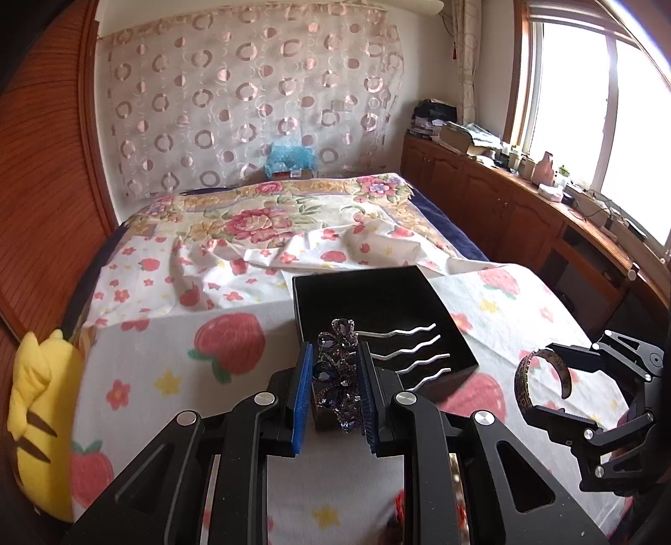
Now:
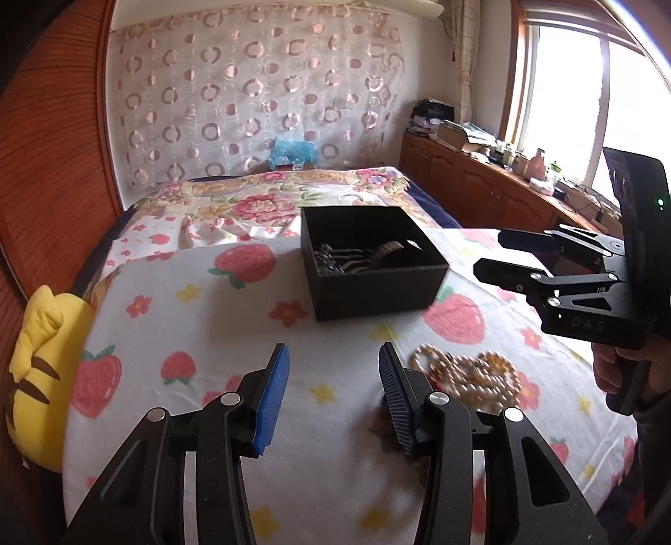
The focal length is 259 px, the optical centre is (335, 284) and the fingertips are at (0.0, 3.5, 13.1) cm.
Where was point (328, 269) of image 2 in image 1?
[326, 370]
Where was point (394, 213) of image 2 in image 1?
[409, 274]
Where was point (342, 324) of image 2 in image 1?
[344, 437]
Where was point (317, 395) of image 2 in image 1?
[320, 518]
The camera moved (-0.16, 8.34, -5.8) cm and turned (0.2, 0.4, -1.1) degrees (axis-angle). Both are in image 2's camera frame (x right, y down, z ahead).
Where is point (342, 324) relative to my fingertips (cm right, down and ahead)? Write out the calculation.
Match in image 1: (344, 437)
Lens distortion: too large to triangulate
Estimated depth ≈ 24.0 cm
Right of the camera = (x - centre x) * depth / focal length = (342 - 335) * 24.0 / 259 = 0.6 cm
Down from the camera = (y - centre y) * depth / focal length = (324 - 284) * 24.0 / 259 = 3.7 cm
Offset = (right, down, depth) - fingertips = (0.6, 3.7, 24.0) - (0.0, 3.5, 13.1) = (0.6, 0.2, 10.9) cm
Between the fingers? no
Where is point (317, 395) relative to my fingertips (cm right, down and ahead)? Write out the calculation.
Match in image 1: (320, 518)
Lens distortion: too large to triangulate
Estimated depth ≈ 18.5 cm
Right of the camera ≈ -1.3 cm
Down from the camera ≈ 8.5 cm
Offset = (right, down, depth) - fingertips = (-1.3, 8.5, 18.5) - (0.0, 3.5, 13.1) = (-1.3, 5.0, 5.4) cm
Between the fingers? no
